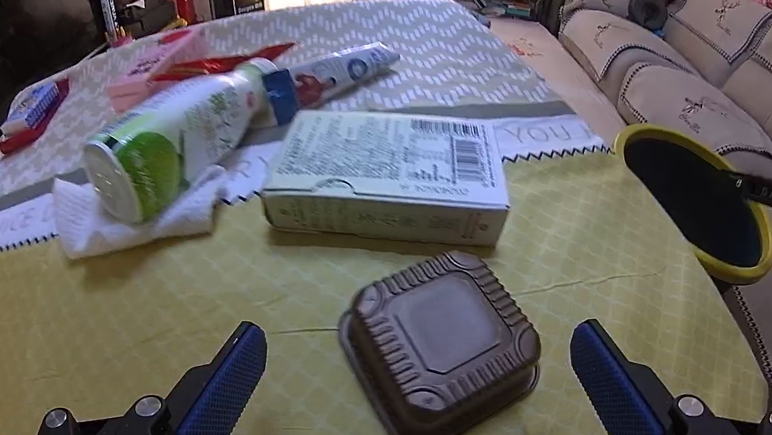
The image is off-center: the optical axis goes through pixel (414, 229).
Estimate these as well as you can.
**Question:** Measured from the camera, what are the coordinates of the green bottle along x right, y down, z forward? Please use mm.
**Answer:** [-117, -38, 154]

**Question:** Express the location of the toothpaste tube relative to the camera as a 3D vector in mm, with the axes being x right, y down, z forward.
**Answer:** [-53, -115, 267]

